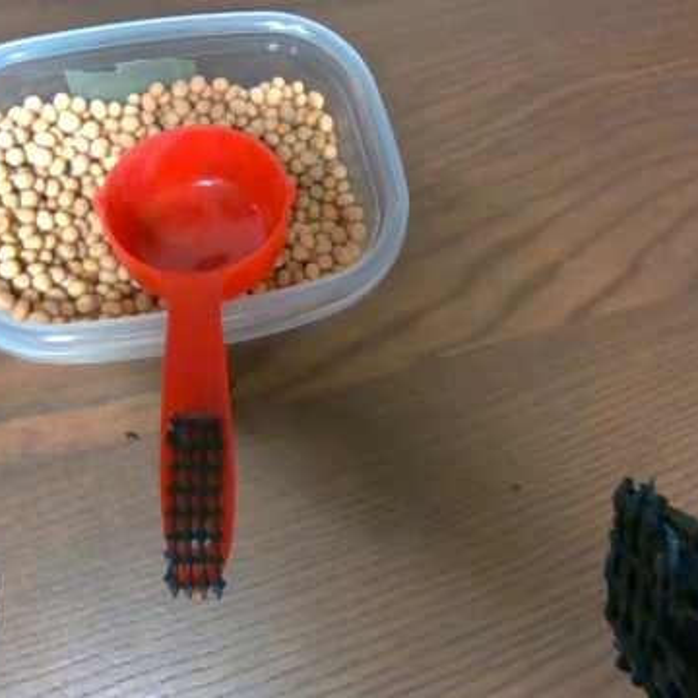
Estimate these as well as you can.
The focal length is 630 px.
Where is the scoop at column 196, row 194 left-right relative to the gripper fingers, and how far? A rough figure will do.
0.03 metres left
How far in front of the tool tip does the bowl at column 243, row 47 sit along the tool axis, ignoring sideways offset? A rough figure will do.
About 0.19 metres
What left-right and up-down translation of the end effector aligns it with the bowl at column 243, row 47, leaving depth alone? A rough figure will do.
0.01 metres left, 0.08 metres up
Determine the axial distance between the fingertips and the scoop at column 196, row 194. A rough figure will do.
About 0.17 metres
